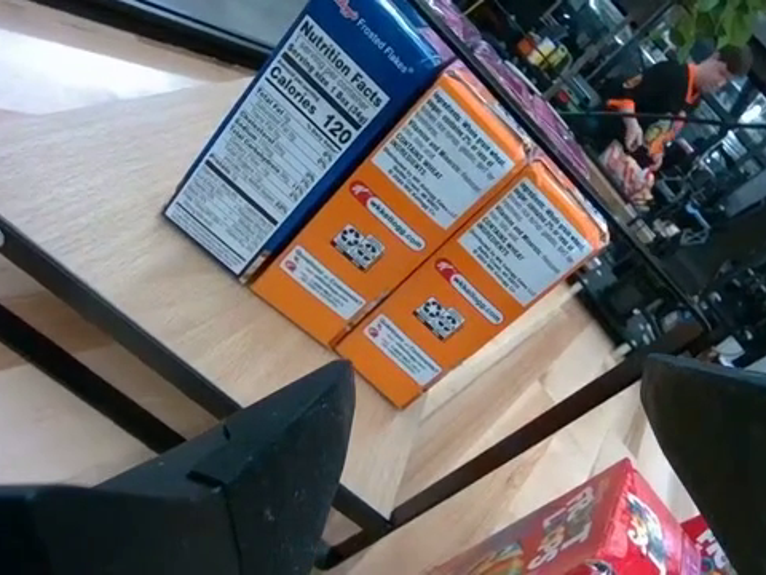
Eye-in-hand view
In comparison with the red box at [607, 532], is the blue cereal box at [361, 56] positioned left or right in the photo?
Answer: Left
The red box at [607, 532] is where the orange box at [442, 165] has to end up. Which way does it move, left or right?
Answer: Right
On the screen, to get to the red box at [607, 532], which vertical direction does the blue cereal box at [361, 56] need to take?
Answer: Down
